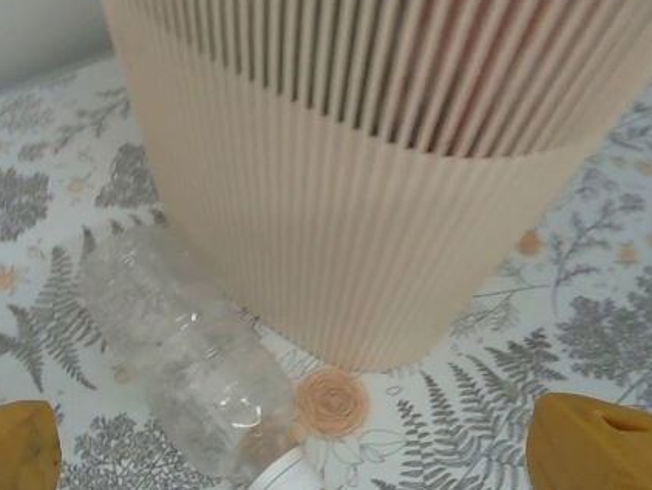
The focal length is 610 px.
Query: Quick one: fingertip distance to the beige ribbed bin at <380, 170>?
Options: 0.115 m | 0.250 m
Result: 0.115 m
